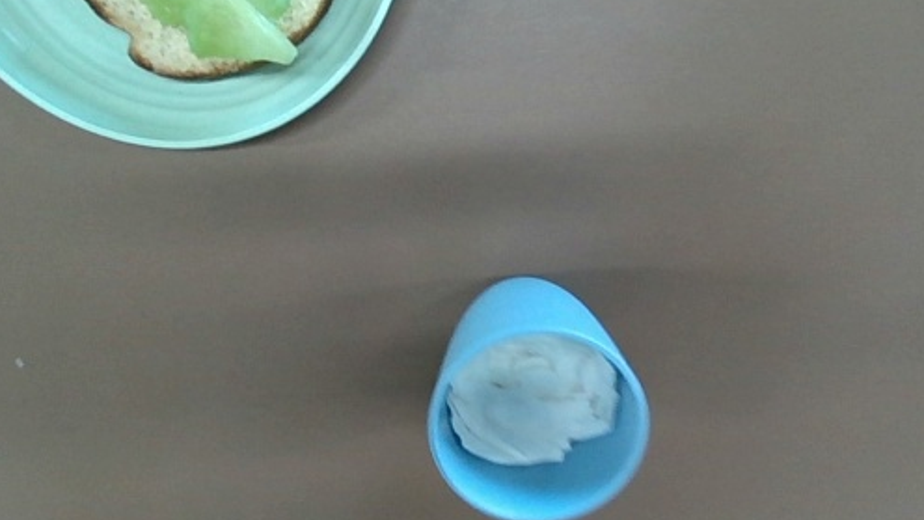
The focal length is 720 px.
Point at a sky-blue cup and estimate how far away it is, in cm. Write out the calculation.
Pixel: (518, 306)
Edges: (449, 482), (610, 340)
Size in the image = √((610 − 449)² + (482 − 340)²) = 215 px
True size ≈ 8.1 cm
Distance = focal length × true size ÷ size in the image = 720 × 8.1 ÷ 215 = 27.1 cm
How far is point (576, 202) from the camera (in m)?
0.339
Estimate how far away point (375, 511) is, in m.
0.391
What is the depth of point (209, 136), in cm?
30.6
